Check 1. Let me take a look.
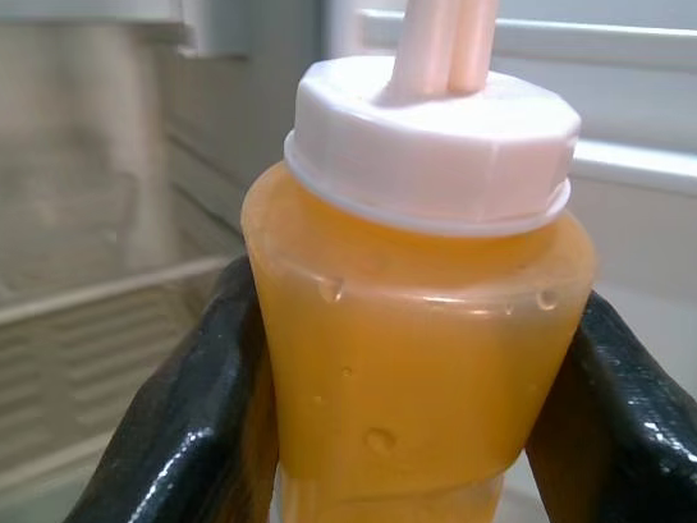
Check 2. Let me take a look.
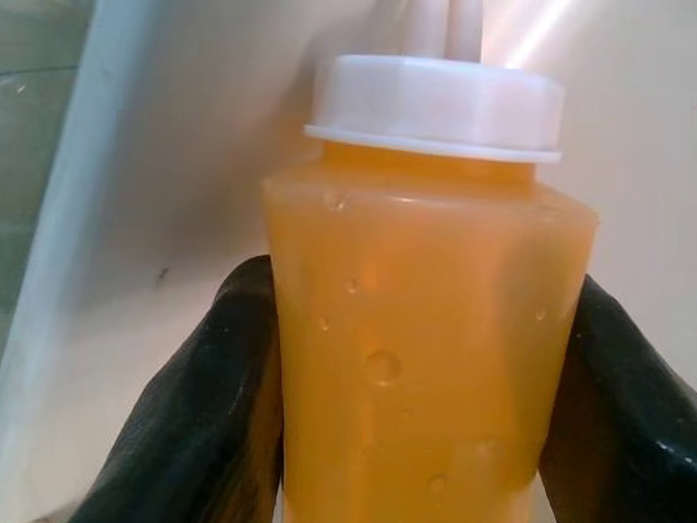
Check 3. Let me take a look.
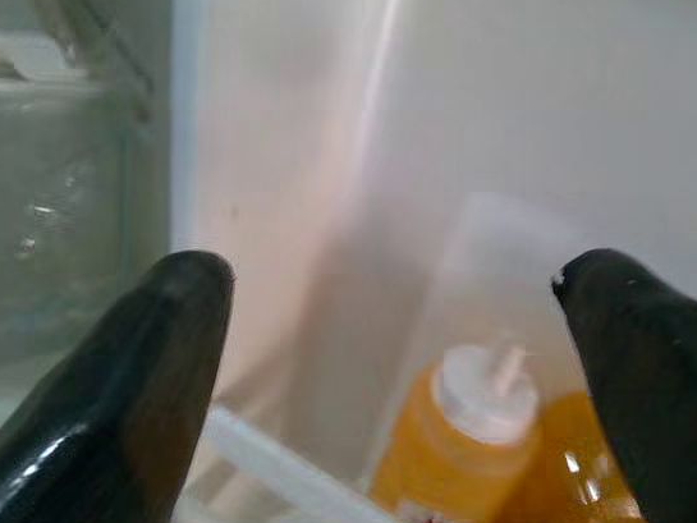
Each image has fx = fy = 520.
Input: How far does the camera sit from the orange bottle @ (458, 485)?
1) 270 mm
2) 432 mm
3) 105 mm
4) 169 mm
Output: 4
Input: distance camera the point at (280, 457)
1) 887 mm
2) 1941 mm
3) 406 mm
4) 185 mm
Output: 4
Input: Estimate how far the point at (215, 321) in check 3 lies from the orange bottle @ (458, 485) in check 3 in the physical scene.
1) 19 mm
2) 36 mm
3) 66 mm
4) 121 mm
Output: 4
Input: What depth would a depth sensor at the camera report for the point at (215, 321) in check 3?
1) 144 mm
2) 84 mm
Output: 2
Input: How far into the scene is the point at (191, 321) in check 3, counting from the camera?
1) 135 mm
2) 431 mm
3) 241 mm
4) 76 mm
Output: 4
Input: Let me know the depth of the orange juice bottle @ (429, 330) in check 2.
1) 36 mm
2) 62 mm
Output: 2
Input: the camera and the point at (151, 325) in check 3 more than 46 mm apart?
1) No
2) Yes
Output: 2
